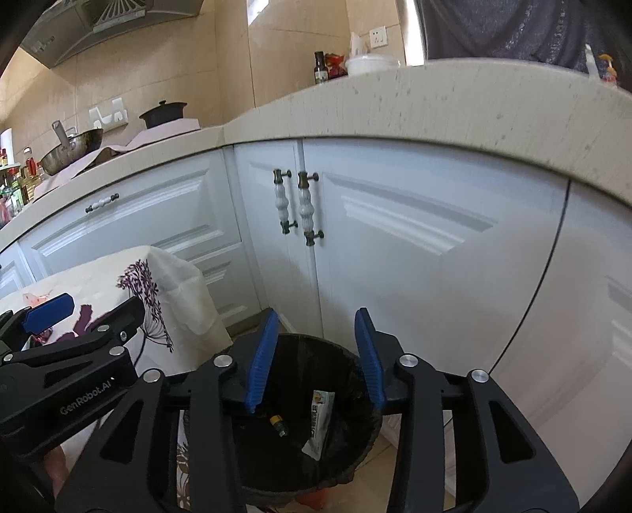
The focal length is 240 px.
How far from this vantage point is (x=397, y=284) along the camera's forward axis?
11.16 inches

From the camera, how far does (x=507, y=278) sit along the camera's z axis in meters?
0.157

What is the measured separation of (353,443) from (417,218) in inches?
13.95

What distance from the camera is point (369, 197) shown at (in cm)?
27.3

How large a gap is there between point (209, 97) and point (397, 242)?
4.030 feet

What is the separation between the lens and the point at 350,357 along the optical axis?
13.58 inches

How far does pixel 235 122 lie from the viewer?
1.625 ft

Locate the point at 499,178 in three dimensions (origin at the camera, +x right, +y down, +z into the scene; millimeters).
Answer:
(135, -57, 137)

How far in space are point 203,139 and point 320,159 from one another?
1.500 ft

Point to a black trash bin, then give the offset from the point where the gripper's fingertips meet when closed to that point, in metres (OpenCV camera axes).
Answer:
(348, 441), offset (0.052, 0.284, 0.194)

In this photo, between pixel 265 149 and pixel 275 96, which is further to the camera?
pixel 275 96

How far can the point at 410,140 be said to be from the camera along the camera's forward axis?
0.191m

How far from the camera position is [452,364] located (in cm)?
23.7

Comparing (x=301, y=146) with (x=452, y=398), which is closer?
(x=452, y=398)

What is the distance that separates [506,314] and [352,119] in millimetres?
229

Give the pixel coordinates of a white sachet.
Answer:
(320, 422)

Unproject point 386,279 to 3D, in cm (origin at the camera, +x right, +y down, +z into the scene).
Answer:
(8.8, 3.2, 29.7)

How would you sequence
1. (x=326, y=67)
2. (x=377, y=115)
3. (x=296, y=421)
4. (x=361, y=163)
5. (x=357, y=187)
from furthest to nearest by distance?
(x=326, y=67)
(x=296, y=421)
(x=357, y=187)
(x=361, y=163)
(x=377, y=115)

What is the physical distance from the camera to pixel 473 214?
0.169 meters
